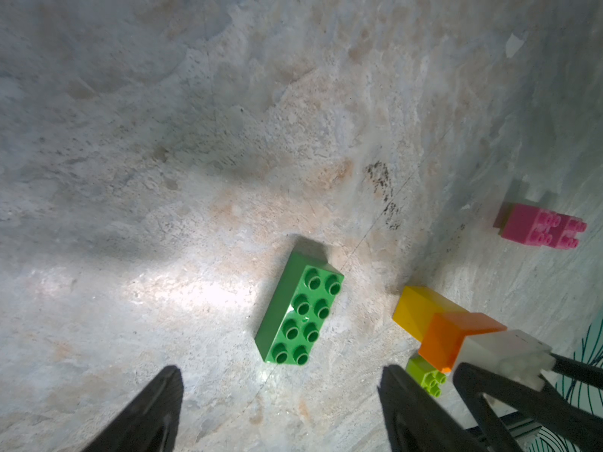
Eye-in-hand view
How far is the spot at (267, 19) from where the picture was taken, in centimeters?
Somewhere near 11.8 centimeters.
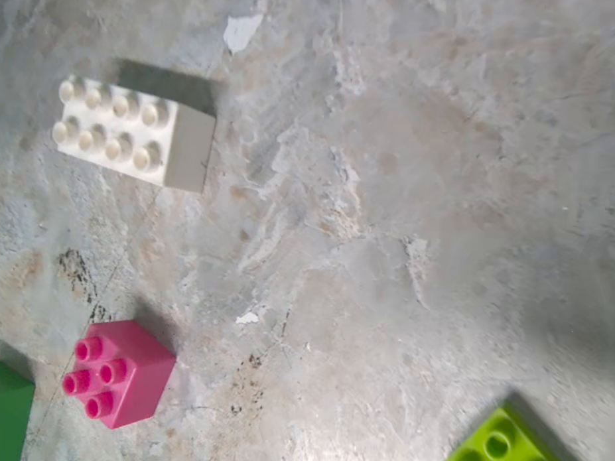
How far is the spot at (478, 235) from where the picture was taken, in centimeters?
Somewhere near 16.0 centimeters.
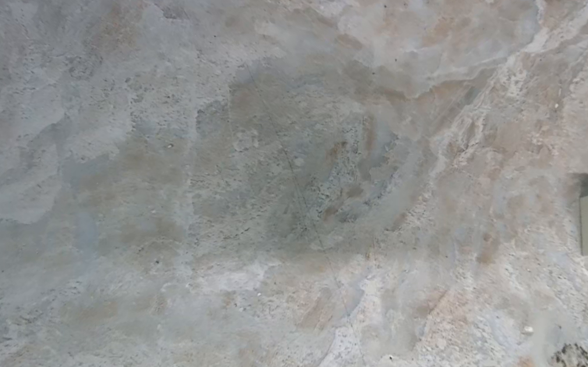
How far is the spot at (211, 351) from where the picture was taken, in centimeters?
Somewhere near 21.0 centimeters.
